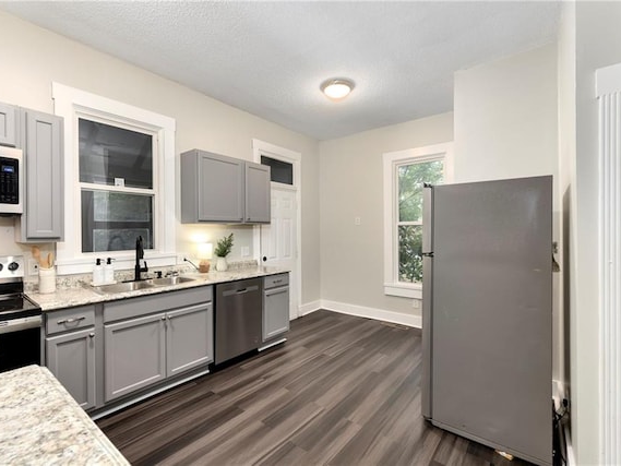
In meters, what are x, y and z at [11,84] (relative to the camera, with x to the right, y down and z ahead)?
(-2.18, -1.08, 2.14)

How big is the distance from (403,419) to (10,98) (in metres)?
3.70

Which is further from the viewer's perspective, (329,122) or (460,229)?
(329,122)

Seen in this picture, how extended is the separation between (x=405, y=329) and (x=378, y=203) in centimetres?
183

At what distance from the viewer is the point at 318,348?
11.4ft

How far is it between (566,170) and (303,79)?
93.7 inches

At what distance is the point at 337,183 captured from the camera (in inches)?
200

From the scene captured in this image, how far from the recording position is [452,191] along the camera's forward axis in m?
2.11

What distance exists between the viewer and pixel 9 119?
6.25 ft

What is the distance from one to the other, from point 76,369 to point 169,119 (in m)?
2.37

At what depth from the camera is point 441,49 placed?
2669mm

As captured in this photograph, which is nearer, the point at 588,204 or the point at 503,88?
the point at 588,204

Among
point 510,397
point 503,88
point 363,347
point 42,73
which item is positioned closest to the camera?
point 510,397

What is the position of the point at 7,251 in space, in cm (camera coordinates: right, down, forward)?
(-218, 13, 210)

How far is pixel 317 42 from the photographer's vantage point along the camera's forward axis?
8.23 feet

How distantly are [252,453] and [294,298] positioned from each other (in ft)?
9.40

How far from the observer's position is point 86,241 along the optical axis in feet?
8.52

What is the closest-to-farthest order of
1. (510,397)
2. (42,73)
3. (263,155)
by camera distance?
(510,397) → (42,73) → (263,155)

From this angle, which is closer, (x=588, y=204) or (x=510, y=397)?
(x=588, y=204)

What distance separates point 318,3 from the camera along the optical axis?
6.88 feet

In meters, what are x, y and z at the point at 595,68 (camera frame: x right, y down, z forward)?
(1.41, -0.82, 1.55)

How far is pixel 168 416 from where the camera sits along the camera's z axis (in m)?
2.21

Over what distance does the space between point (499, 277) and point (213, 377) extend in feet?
8.19
